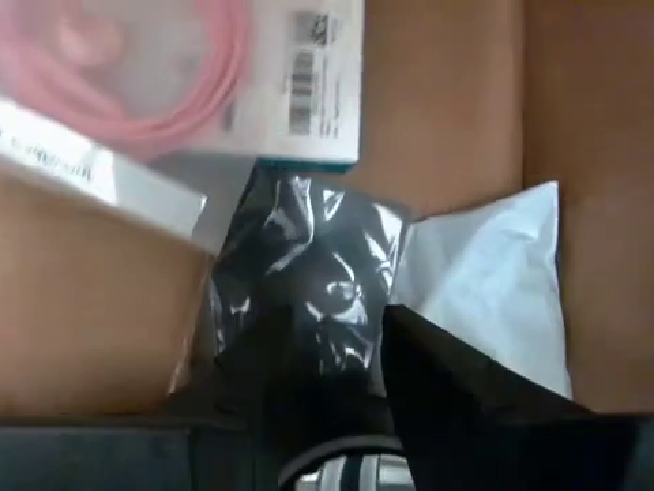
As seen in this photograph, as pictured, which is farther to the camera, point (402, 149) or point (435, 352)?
point (402, 149)

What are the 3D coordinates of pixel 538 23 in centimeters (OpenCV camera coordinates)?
(8.0, -8.4, 17.3)

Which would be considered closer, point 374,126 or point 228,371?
point 228,371

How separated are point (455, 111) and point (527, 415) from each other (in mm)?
134

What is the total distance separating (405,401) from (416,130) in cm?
10.8

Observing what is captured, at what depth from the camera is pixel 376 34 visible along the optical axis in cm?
16.5

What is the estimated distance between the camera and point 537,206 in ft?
0.522

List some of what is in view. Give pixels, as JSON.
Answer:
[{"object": "pink cable", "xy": [136, 82]}, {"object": "white bag", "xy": [491, 278]}, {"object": "crinkled black bag", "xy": [307, 278]}]

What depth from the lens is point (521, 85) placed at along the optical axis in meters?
0.176

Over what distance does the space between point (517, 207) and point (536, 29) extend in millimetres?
73

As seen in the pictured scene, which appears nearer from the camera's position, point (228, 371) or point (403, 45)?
point (228, 371)

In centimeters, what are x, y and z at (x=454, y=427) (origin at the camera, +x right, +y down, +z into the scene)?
(1.9, 2.8, 6.9)

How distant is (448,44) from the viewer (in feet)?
0.558

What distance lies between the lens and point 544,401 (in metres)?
0.063

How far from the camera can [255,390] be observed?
0.209 ft

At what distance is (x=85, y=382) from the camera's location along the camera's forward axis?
0.466ft

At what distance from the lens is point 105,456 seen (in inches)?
1.37
